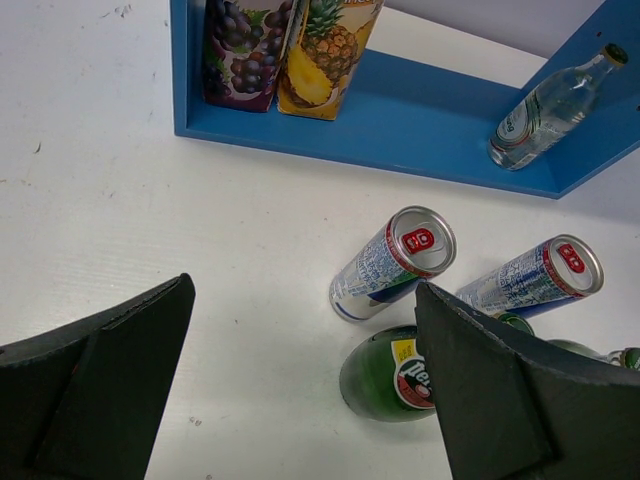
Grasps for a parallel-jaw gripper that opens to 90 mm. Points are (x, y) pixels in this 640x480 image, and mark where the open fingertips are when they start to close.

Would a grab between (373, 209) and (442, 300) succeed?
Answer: Yes

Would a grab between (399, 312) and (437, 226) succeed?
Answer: Yes

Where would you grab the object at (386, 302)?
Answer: [[372, 219], [436, 294]]

